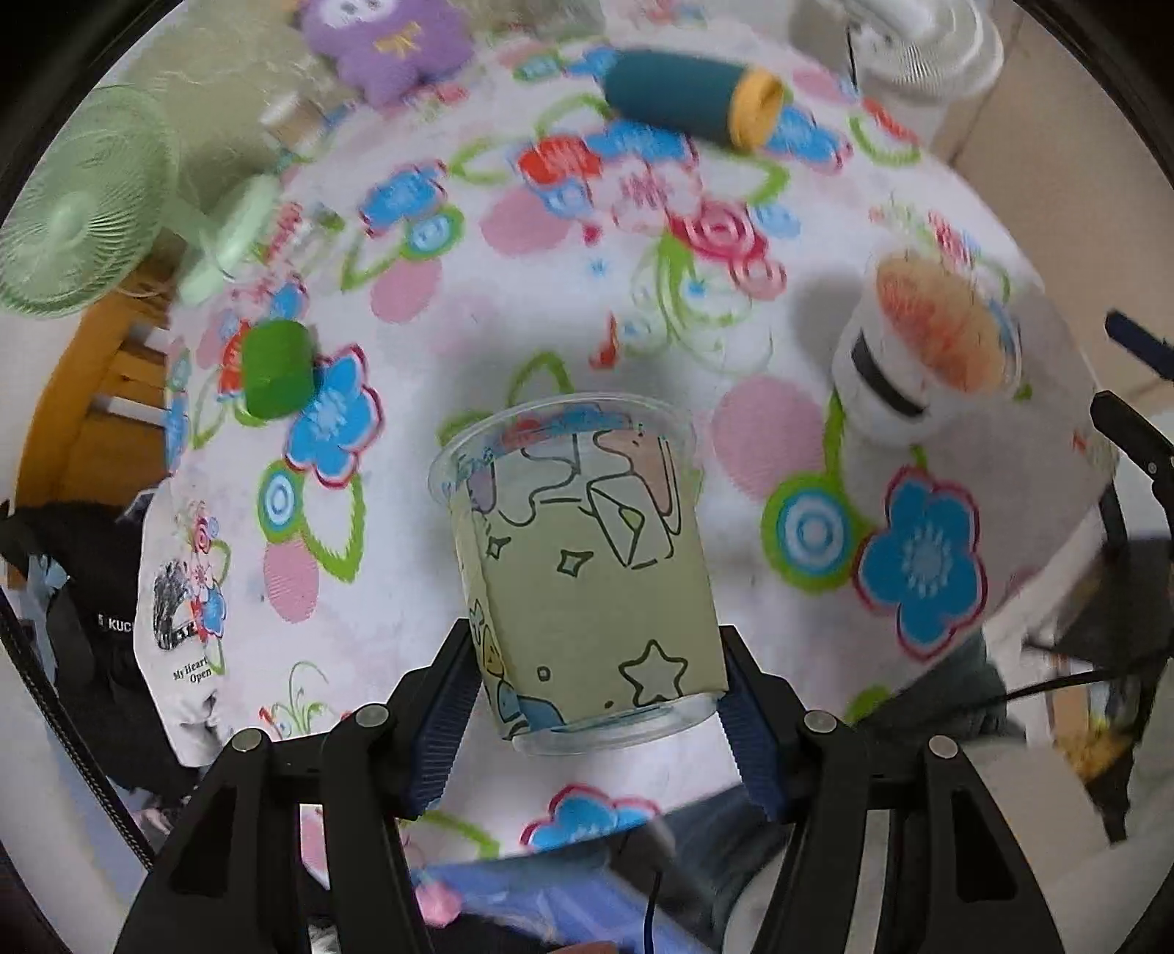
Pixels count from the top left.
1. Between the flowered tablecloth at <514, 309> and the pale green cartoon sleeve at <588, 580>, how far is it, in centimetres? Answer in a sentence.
distance from the pale green cartoon sleeve at <588, 580> to the flowered tablecloth at <514, 309> is roughly 19cm
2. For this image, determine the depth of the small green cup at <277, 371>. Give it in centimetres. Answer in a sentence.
The camera is separated from the small green cup at <277, 371> by 21cm.
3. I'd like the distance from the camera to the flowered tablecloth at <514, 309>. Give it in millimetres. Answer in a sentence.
The estimated depth of the flowered tablecloth at <514, 309> from the camera is 229mm.
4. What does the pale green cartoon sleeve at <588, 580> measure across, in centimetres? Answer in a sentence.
To fit around the pale green cartoon sleeve at <588, 580>, the fingers should spread 5cm.
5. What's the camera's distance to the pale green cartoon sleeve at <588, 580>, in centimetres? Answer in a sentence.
The estimated depth of the pale green cartoon sleeve at <588, 580> from the camera is 9cm.
